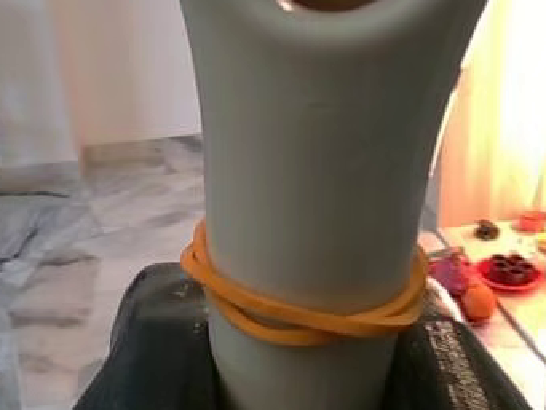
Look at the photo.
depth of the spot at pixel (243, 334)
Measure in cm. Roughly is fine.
That's 6 centimetres.
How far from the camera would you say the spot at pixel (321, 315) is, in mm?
61 millimetres or so.
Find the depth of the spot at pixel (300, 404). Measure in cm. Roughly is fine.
That's 7 centimetres.
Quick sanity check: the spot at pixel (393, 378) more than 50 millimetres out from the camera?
yes
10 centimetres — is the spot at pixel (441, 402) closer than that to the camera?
yes
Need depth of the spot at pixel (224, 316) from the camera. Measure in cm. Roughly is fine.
7 centimetres.
